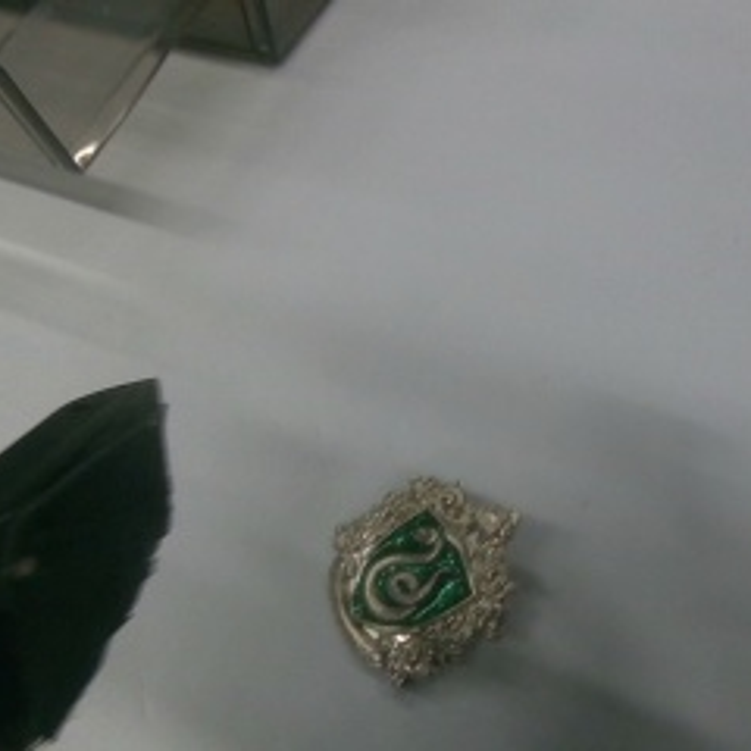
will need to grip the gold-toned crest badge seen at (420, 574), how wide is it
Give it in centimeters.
about 3.8 centimeters
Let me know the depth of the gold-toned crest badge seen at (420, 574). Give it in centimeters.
about 12.6 centimeters
